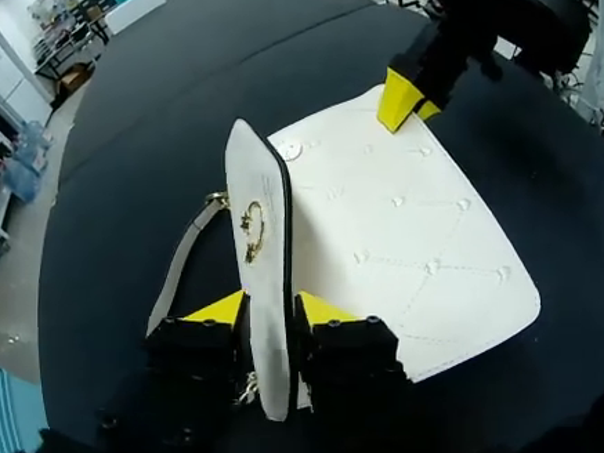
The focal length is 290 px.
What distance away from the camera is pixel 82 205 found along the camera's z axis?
1.099ft

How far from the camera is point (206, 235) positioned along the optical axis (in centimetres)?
25.3

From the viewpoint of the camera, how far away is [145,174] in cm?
32.0

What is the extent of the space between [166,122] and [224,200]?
0.201 metres

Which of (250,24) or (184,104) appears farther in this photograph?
(250,24)

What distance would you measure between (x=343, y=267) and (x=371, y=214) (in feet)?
0.118

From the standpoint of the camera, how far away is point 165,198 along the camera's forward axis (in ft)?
0.954

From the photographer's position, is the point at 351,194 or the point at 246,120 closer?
the point at 351,194

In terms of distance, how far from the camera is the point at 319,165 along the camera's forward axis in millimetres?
196

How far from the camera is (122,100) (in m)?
0.467

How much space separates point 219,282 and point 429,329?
0.537 feet

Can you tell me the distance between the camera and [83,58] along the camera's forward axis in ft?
10.602

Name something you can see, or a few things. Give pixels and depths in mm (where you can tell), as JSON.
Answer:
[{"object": "grey strap", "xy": [174, 267], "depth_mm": 245}, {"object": "gold clasp ring", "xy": [253, 229]}]

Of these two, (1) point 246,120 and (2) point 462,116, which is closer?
(2) point 462,116

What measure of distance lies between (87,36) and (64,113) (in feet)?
3.895

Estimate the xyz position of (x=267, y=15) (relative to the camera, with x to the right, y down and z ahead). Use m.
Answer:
(-0.059, -0.414, 0.467)

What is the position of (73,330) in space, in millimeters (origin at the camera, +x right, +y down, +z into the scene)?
(-245, 127, 237)

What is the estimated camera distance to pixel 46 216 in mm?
1808
